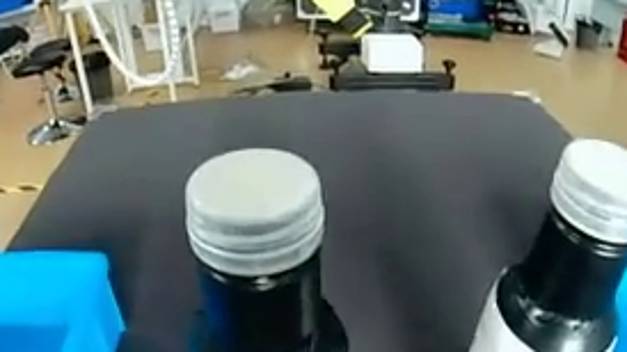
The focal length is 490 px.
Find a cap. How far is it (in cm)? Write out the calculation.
Pixel: (252, 200)
Endpoints: (186, 212), (323, 212)
Size in the image = 323 - 186 = 137 px
Physical size ≈ 3.7 cm
Depth = focal length * physical size / size in the image = 490 * 3.7 / 137 = 13.2 cm
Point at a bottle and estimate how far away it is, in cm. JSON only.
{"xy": [548, 325], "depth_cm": 16.0}
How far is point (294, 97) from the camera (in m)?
0.664
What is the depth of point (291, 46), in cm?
326.1
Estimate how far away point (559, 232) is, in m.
0.147
